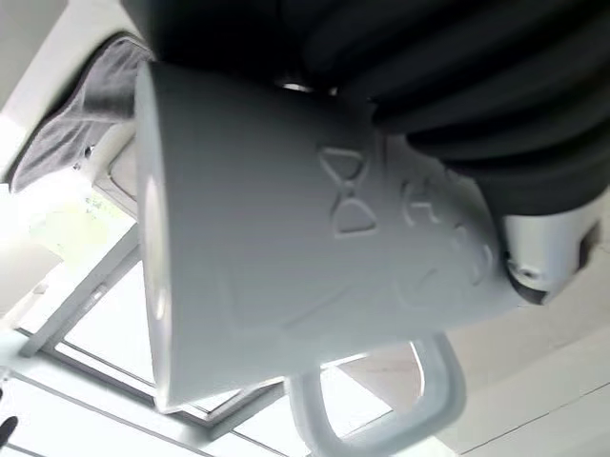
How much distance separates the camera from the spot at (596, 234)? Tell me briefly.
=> The spot at (596, 234) is at a depth of 7.2 centimeters.
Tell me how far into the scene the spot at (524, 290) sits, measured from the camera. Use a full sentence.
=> The spot at (524, 290) has a depth from the camera of 8.9 centimeters.
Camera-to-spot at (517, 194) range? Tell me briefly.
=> The spot at (517, 194) is at a depth of 6.7 centimeters.
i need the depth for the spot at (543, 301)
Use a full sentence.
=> The camera sees the spot at (543, 301) at a depth of 9.0 centimeters.
